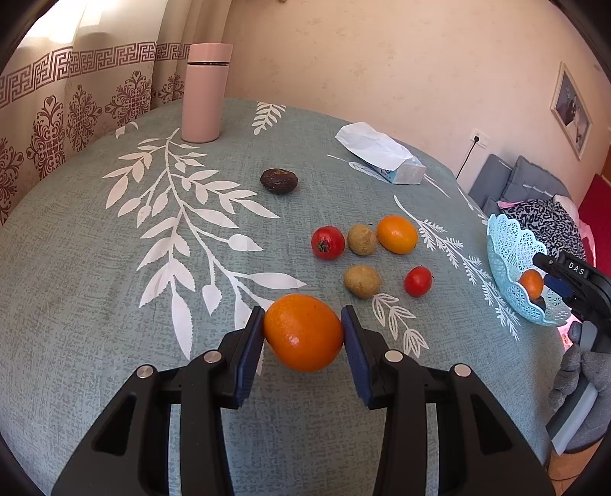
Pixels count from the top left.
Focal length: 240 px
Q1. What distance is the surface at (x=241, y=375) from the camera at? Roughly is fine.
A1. 7 centimetres

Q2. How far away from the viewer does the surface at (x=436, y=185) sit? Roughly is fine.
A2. 45 centimetres

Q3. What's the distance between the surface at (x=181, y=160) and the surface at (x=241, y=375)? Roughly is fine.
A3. 28 centimetres

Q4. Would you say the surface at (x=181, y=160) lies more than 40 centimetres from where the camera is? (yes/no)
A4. no

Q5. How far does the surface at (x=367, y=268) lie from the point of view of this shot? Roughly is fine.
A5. 17 centimetres

